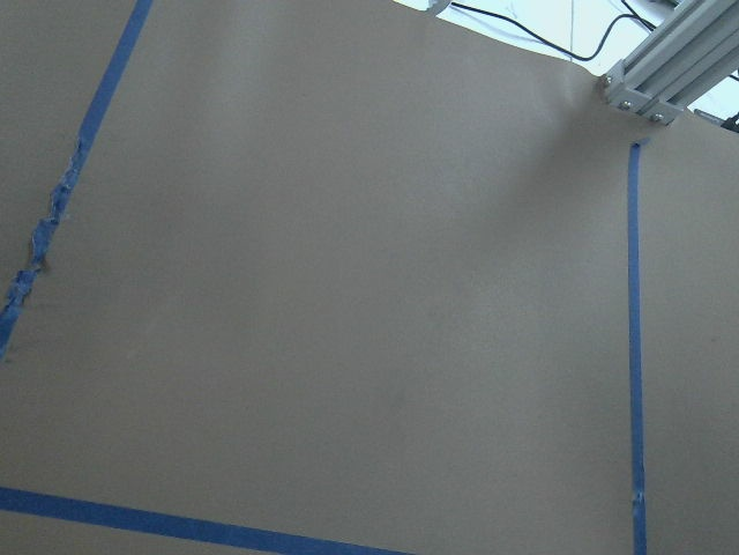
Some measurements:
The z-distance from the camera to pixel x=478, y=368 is 36 cm.
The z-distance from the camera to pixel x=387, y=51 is 42 cm.
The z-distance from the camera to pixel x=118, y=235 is 32 cm.
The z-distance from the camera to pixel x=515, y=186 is 41 cm.
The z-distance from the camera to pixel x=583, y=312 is 39 cm.
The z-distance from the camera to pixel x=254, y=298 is 33 cm.
